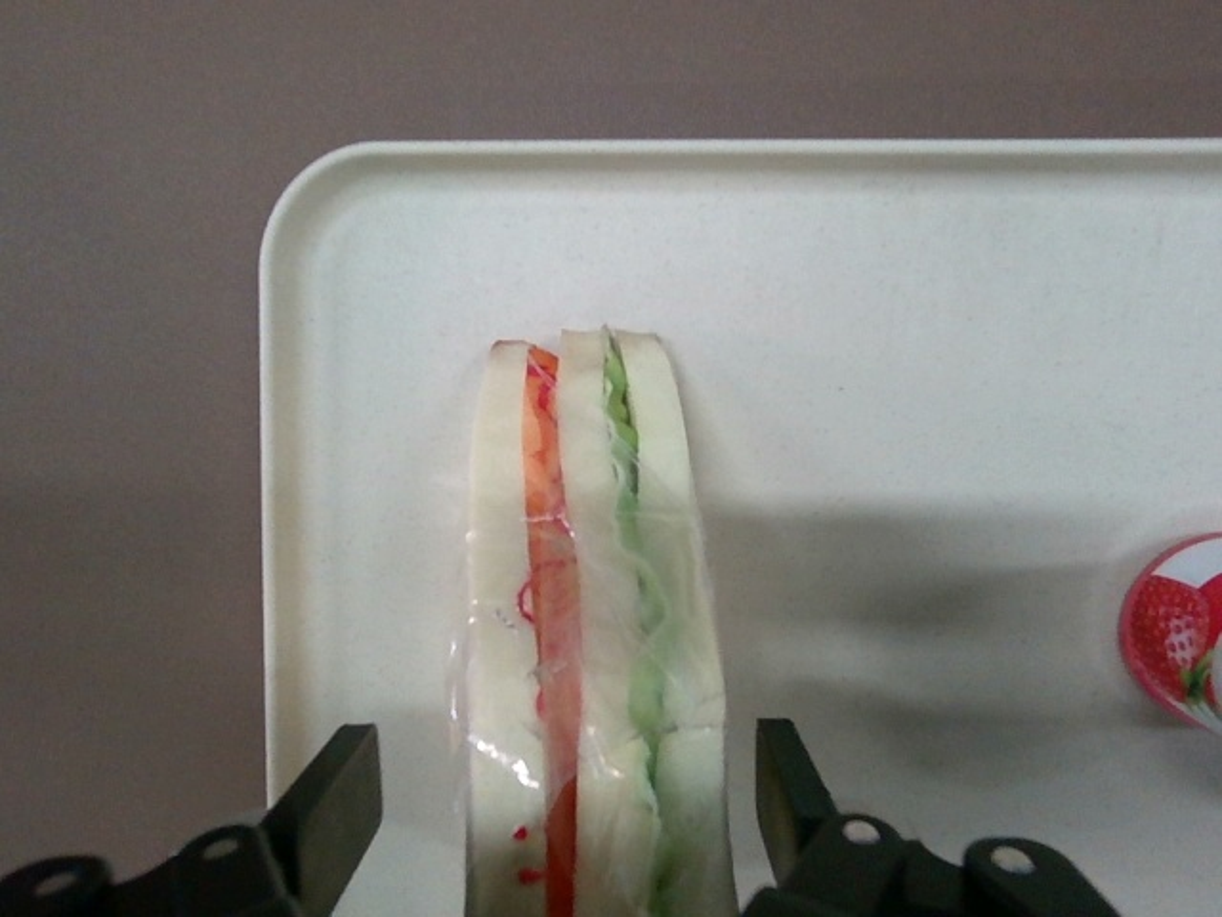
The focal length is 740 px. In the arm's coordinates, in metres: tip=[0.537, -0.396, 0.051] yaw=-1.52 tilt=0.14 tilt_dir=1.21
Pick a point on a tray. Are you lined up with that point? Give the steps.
Tray: pixel (948, 348)
Where the gripper would land: (561, 706)
Gap right in the picture ≈ 0.092 m
Gap up in the picture ≈ 0.079 m
Picture right, in the arm's axes = (cos(yaw), sin(yaw)) = (cos(-1.52), sin(-1.52)) = (0.051, -0.999)
Picture up, in the arm's axes = (-sin(yaw), cos(yaw)) = (0.999, 0.051)
Move = gap right × picture right + gap up × picture up = 0.092 × (0.051, -0.999) + 0.079 × (0.999, 0.051) = (0.084, -0.088) m
Goal = tip + move = (0.537, -0.396) + (0.084, -0.088) = (0.621, -0.484) m
Length of the move = √(0.084² + (-0.088)²) = 0.122 m
Lined up (within 0.02 m)? 0.122 ≥ 0.02, so no
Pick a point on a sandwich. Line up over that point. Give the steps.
Sandwich: pixel (596, 688)
Where the gripper would land: (561, 706)
Gap right in the picture ≈ 0.011 m
Gap up in the picture ≈ 0.014 m
Picture right, in the arm's axes = (cos(yaw), sin(yaw)) = (cos(-1.52), sin(-1.52)) = (0.051, -0.999)
Picture up, in the arm's axes = (-sin(yaw), cos(yaw)) = (0.999, 0.051)
Move = gap right × picture right + gap up × picture up = 0.011 × (0.051, -0.999) + 0.014 × (0.999, 0.051) = (0.015, -0.010) m
Goal = tip + move = (0.537, -0.396) + (0.015, -0.010) = (0.552, -0.406) m
Length of the move = √(0.015² + (-0.010)²) = 0.018 m
Already lined up (within 0.02 m)? 0.018 < 0.02, so yes
